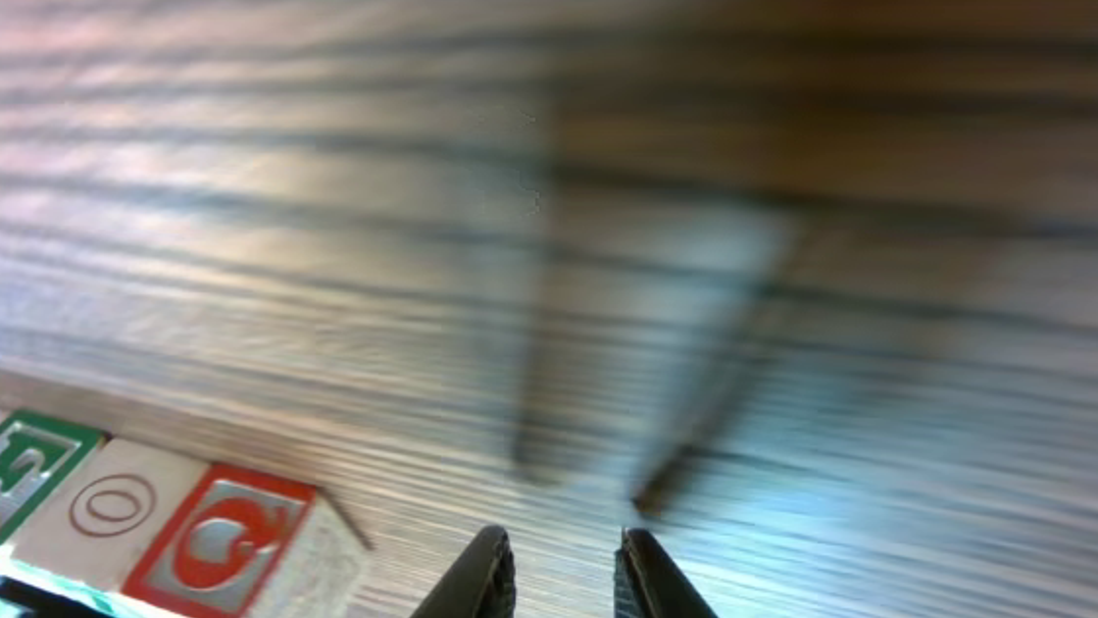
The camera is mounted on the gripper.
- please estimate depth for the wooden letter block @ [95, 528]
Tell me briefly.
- Roughly 129 mm from the viewpoint.
